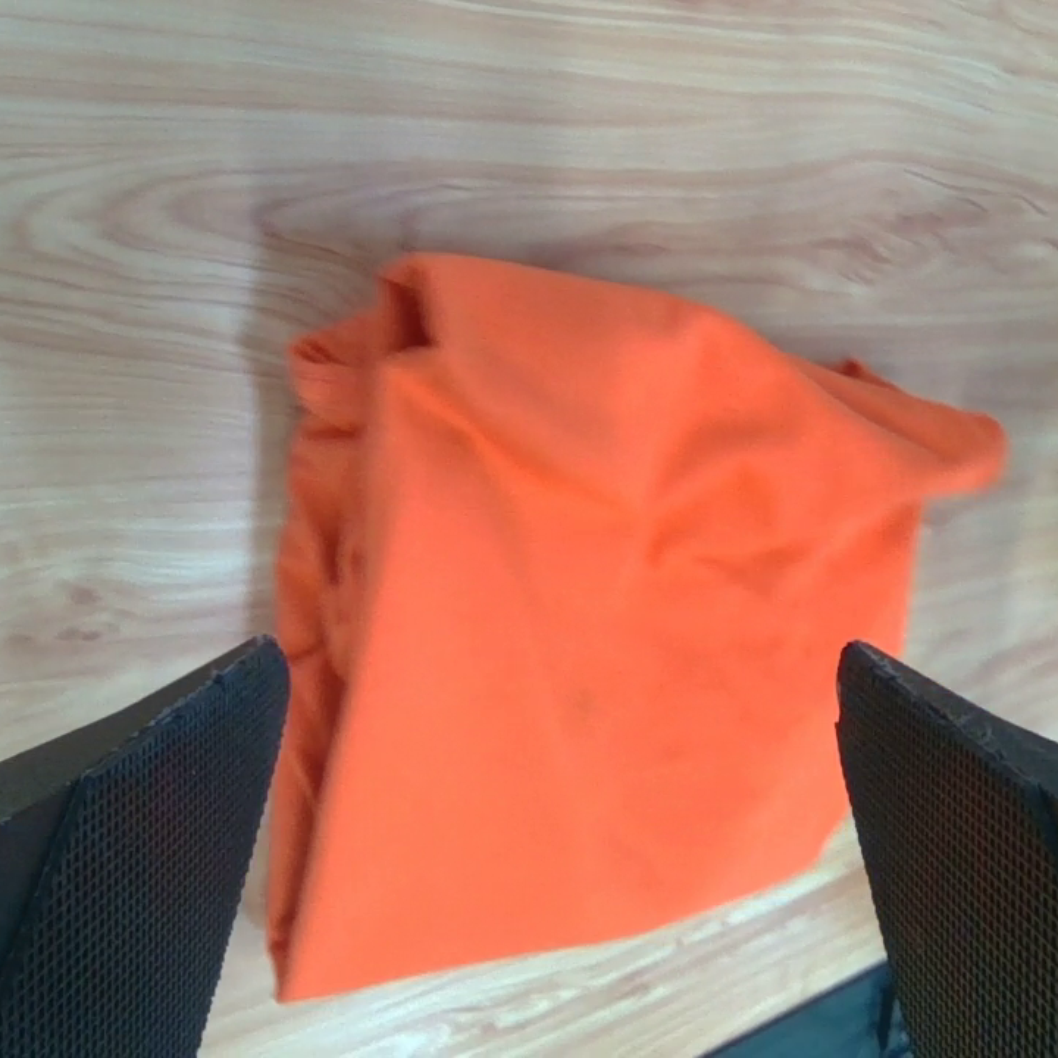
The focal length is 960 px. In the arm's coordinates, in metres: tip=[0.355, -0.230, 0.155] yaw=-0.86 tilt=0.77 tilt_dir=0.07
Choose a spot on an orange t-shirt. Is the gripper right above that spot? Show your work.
Orange t-shirt: pixel (604, 641)
Going straight down, the gripper lands at: (314, 483)
Gap right in the picture ~ 0.082 m
Gap up in the picture ~ -0.053 m
Picture right, in the arm's axes = (cos(yaw), sin(yaw)) = (cos(-0.86), sin(-0.86)) = (0.652, -0.758)
Picture up, in the arm's axes = (-sin(yaw), cos(yaw)) = (0.758, 0.652)
Move = gap right * picture right + gap up * picture up = 0.082 * (0.652, -0.758) + (-0.053) * (0.758, 0.652) = (0.013, -0.097) m
Goal = tip + move = (0.355, -0.230) + (0.013, -0.097) = (0.368, -0.327) m
Distance to move = sqrt(0.013**2 + (-0.097)**2) = 0.098 m
Lined up (within 0.02 m)? 0.098 >= 0.02, so no
